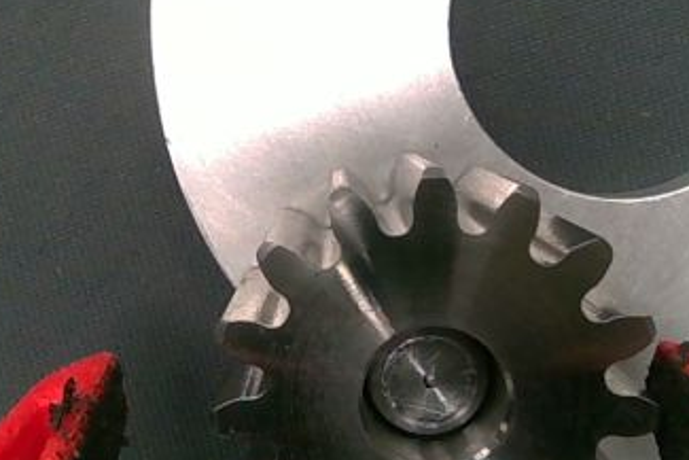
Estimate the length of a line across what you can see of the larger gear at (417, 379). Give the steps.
Real size ≈ 4.1 cm
Edges: (232, 379), (605, 379)
Size in pixels = 605 − 232 = 373 px
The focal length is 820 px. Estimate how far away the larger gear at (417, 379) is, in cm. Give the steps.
Distance from the camera = focal length × real size ÷ size in pixels = 820 × 4.1 ÷ 373 = 9.0 cm
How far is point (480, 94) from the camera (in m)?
0.124
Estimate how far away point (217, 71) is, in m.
0.119
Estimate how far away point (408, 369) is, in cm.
9.0
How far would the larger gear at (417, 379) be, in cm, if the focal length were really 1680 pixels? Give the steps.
Distance from the camera = focal length × real size ÷ size in pixels = 1680 × 4.1 ÷ 373 = 18.5 cm
